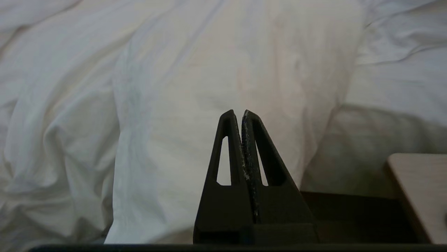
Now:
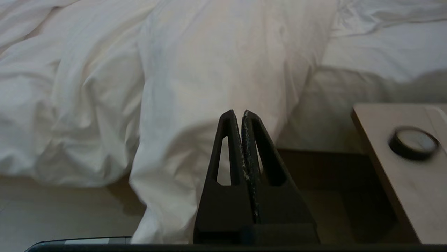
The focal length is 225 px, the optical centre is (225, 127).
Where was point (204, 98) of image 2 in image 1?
[194, 173]
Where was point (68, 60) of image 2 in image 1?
[27, 101]
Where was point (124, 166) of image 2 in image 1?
[102, 228]
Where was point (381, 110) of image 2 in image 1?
[425, 164]
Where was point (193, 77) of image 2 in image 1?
[180, 139]
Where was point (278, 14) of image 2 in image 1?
[293, 43]
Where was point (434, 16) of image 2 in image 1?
out of view
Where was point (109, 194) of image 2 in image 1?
hidden
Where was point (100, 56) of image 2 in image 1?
[67, 96]
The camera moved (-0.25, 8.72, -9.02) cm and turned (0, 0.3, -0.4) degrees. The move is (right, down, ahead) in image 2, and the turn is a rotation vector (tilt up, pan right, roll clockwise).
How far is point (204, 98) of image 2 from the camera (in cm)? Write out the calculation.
Match in image 1: (194, 173)
Lens distortion: small
With the camera's turn undone = (194, 173) rotated by (0, -0.3, 0.4) degrees = (192, 173)
Shift in y = 173 - 98 = 75 px
Pixels from centre = 173 - 127 = 46 px
Depth = (focal length · move down - pixels from centre · move ahead) / shift = (225 · 8.72 - 46 · (-9.02)) / 75 = (1962 - (-414.92)) / 75 = 2376.92 / 75 = 31.7 cm
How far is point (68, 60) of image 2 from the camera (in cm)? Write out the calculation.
Match in image 1: (27, 101)
Lens distortion: small
With the camera's turn undone = (27, 101) rotated by (0, -0.3, 0.4) degrees = (25, 99)
Shift in x = 25 - 68 = -43 px
Pixels from centre = 25 - 225 = -200 px
Depth = (focal length · move right - pixels from centre · move ahead) / shift = (225 · (-0.25) - (-200) · (-9.02)) / (-43) = (-56.25 - 1804) / (-43) = -1860.25 / (-43) = 43.3 cm
